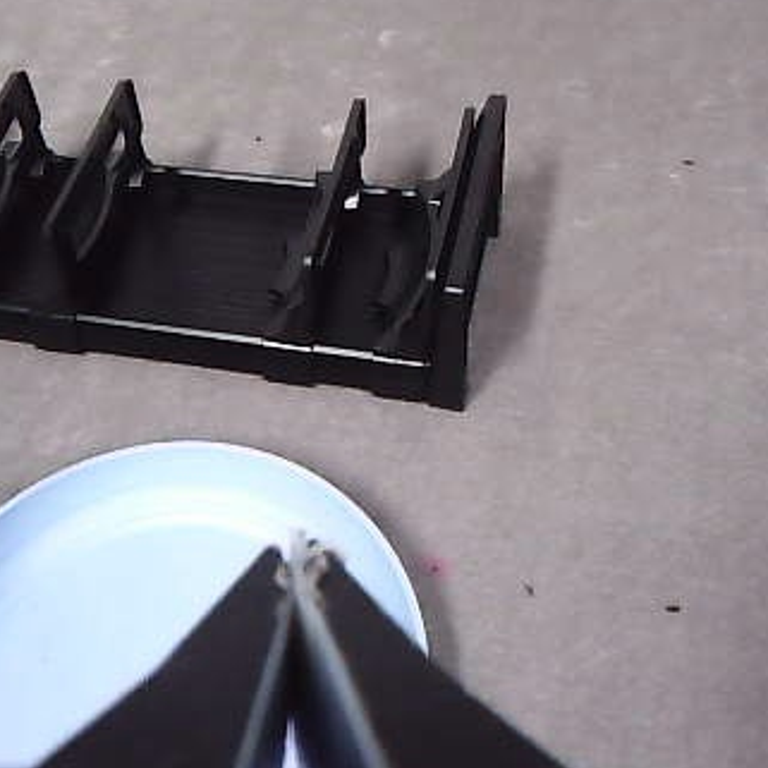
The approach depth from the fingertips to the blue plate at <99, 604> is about 253 millimeters.
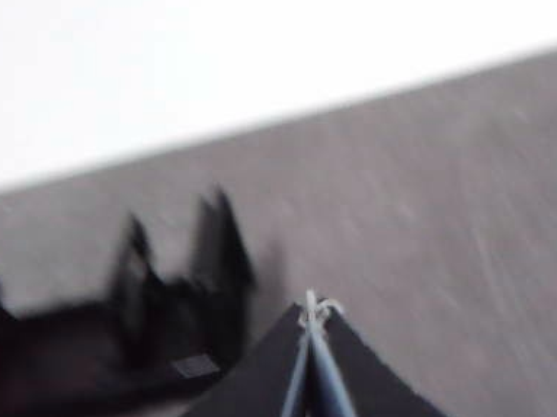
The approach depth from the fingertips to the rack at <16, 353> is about 276 millimeters.
